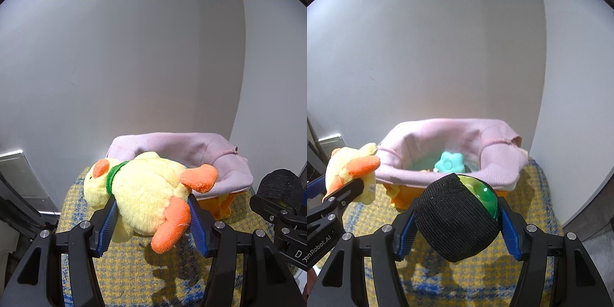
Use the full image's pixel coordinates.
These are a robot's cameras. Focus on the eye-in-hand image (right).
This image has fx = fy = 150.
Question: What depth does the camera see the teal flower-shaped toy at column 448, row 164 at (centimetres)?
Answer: approx. 36.0 centimetres

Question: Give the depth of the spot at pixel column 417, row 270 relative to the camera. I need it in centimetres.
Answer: approx. 21.1 centimetres

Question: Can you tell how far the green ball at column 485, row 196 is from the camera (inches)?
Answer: approx. 3.4 inches

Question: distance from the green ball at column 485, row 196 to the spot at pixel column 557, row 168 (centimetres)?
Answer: approx. 34.2 centimetres

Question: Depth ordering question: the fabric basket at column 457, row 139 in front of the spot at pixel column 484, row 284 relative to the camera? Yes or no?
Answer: no

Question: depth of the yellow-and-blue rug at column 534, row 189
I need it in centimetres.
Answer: approx. 34.4 centimetres

